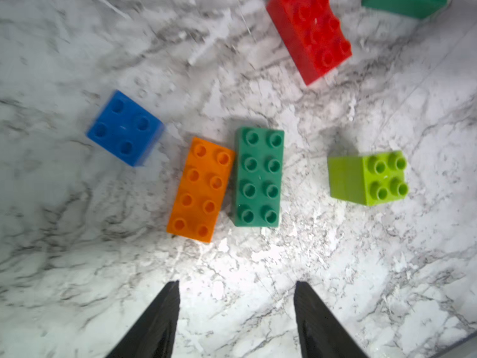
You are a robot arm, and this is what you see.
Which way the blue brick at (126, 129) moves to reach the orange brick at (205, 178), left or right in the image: right.
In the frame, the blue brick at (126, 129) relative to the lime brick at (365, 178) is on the left.
